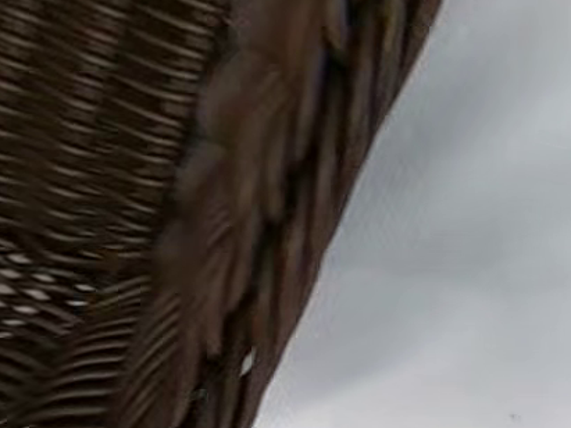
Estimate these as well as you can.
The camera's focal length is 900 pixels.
Let me know the depth of the point at column 498, row 149. I need it in m.
0.273

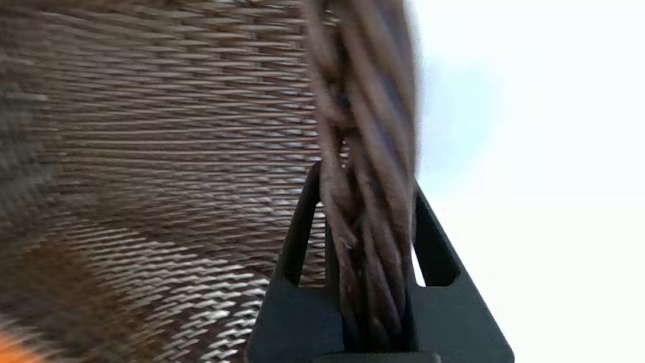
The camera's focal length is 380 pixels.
Let me know the depth of the point at column 473, row 57. I need it in m.
0.241

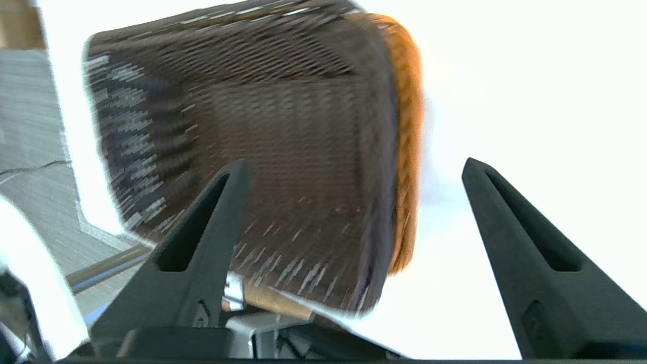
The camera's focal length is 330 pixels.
Let me know the depth of the point at column 616, row 143. I need it in m.
0.280

